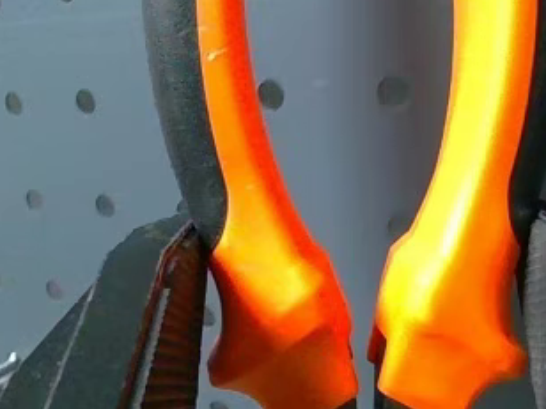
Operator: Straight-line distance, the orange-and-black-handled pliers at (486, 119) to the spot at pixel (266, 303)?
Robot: about 3.4 cm
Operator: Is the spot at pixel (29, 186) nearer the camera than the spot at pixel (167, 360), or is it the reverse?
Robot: the spot at pixel (167, 360)
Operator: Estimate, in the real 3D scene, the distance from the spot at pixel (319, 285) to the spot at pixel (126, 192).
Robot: about 8.5 cm
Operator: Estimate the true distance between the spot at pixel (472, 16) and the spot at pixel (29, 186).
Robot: about 12.7 cm
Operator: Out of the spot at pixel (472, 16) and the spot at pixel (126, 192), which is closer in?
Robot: the spot at pixel (472, 16)
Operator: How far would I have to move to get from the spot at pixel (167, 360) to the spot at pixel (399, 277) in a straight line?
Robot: about 3.1 cm
